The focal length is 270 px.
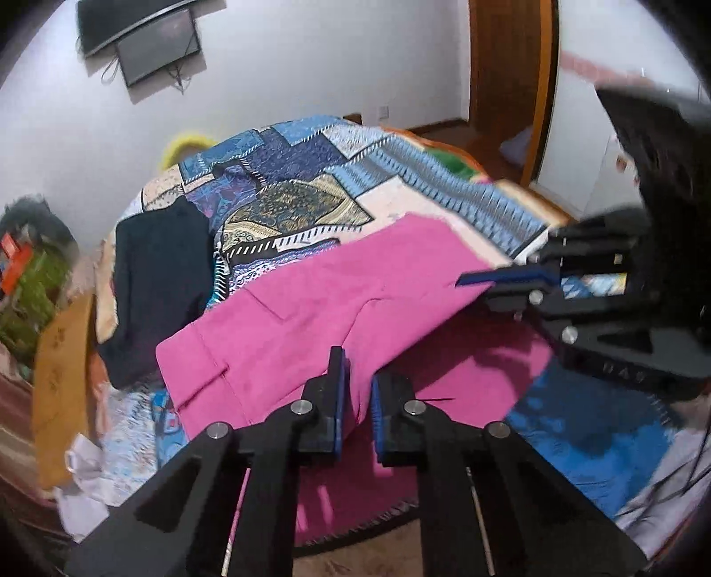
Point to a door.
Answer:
(512, 66)

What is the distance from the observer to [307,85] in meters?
1.22

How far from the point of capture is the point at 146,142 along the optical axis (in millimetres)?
919

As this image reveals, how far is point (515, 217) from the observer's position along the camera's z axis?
314 millimetres

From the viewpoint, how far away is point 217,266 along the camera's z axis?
13.47 inches

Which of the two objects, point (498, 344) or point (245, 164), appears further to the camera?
point (245, 164)

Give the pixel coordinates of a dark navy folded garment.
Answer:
[159,284]

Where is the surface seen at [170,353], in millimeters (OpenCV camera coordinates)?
(-141, 51, 168)

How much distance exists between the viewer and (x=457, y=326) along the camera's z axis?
0.555ft

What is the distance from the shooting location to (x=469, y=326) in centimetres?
16.9

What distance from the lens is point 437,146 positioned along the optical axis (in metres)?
0.49

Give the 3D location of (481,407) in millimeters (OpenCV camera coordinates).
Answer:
(74, 72, 139)

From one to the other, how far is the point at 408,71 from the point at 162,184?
173.3 centimetres

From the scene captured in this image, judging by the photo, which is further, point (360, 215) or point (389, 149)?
point (389, 149)

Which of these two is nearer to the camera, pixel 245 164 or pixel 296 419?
pixel 296 419

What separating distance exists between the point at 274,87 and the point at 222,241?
127.3 cm

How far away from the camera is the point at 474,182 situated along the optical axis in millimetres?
402

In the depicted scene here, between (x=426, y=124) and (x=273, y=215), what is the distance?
200.2 centimetres

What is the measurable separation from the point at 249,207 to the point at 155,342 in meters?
0.26
